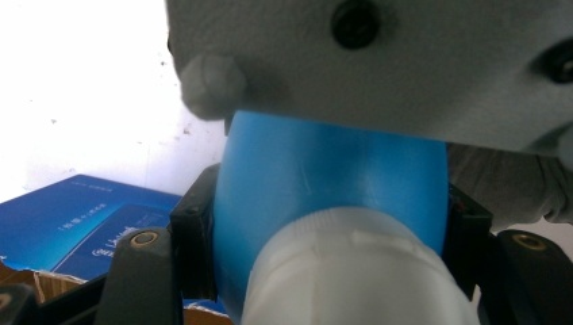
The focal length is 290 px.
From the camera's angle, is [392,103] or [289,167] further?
[289,167]

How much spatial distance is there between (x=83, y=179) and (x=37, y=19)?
17.5cm

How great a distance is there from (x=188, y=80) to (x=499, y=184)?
492mm

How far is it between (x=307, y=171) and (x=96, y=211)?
0.286 meters

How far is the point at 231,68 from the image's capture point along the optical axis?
44mm

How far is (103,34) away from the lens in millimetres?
308

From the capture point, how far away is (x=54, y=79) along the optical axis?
1.061ft

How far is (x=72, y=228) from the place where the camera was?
24.9cm

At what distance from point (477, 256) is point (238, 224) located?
0.066 meters

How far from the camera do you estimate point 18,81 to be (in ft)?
1.070

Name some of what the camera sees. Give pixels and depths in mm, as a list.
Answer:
- white cap (352, 270): 53 mm

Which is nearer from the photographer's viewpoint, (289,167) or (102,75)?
(289,167)

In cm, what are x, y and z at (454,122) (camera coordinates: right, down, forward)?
(2.8, -0.7, 4.9)

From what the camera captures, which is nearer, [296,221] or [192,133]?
[296,221]

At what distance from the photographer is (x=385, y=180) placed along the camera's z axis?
7.2cm

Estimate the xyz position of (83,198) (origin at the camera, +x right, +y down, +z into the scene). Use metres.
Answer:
(-0.210, 0.036, 0.300)

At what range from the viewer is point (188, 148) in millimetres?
338

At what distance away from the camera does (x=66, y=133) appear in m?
0.340
